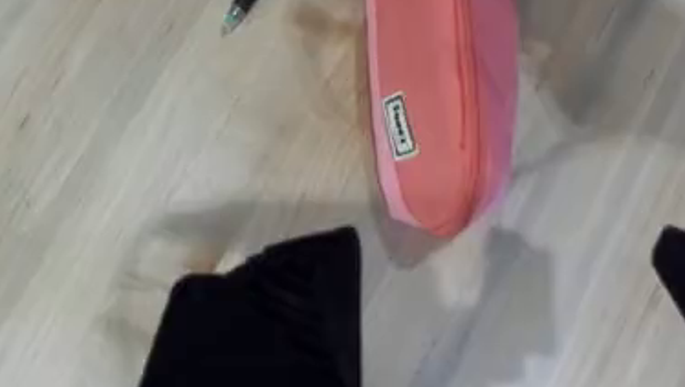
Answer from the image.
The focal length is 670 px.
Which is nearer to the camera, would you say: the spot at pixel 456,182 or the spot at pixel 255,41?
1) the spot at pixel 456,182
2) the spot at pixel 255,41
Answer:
1) the spot at pixel 456,182
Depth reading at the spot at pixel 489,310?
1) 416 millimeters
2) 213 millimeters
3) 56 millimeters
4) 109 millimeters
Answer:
1) 416 millimeters
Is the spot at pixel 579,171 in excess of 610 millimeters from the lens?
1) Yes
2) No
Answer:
2) No
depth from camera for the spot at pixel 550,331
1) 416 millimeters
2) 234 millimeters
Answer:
1) 416 millimeters
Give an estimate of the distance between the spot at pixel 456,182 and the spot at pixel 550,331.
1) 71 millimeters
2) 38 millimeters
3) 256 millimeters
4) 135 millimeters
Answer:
4) 135 millimeters
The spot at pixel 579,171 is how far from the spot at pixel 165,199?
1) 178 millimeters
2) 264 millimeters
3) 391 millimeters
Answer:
2) 264 millimeters
